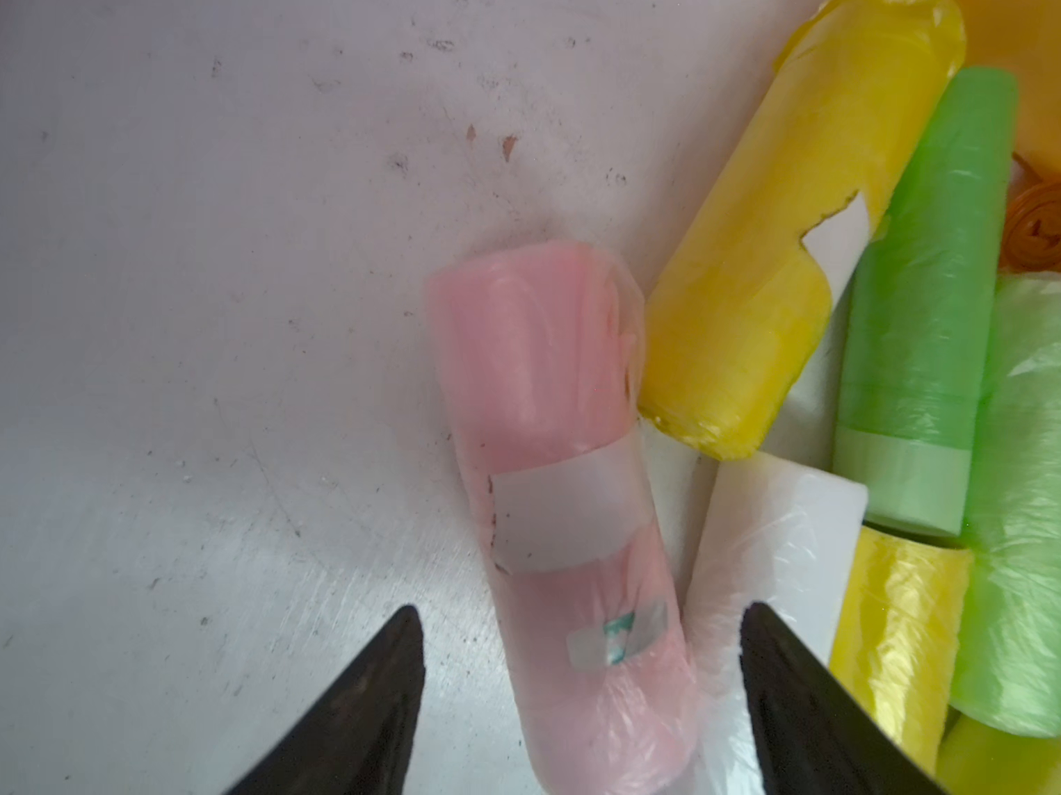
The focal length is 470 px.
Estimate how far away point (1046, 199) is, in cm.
19.0
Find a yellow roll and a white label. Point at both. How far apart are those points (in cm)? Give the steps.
Yellow roll: at (757, 272), depth ~ 12.8 cm
White label: at (571, 509), depth ~ 11.0 cm
Gap across the image ~ 7.6 cm
Depth gap = 12.8 - 11.0 = 1.8 cm
Total distance = sqrt(gap across the image**2 + depth gap**2) = sqrt(7.6**2 + 1.8**2) = 7.8 cm
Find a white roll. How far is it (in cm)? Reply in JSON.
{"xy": [785, 512], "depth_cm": 13.9}
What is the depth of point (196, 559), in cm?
13.0
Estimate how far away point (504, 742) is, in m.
0.153
